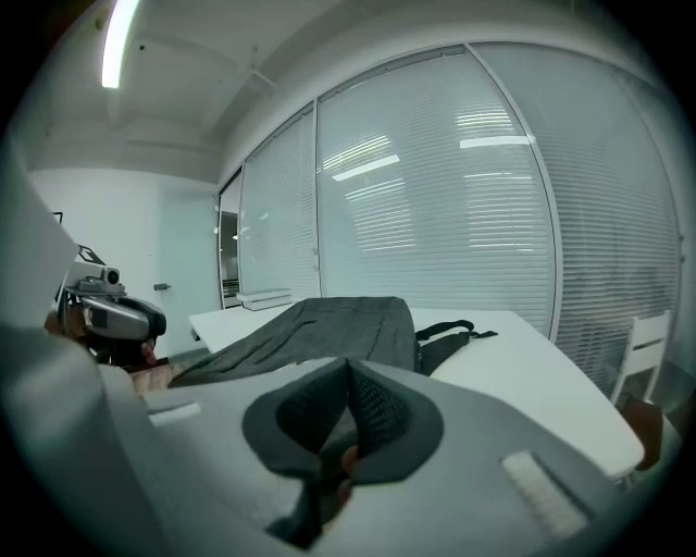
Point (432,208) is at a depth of 23 in.
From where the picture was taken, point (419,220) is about 24 in away.
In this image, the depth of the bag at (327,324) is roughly 14 in.
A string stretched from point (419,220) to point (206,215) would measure 106 in.
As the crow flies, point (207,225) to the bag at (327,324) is 102 in.
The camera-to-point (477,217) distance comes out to 20 in.
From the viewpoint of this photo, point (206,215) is 71 in away.
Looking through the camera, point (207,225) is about 72 in away.
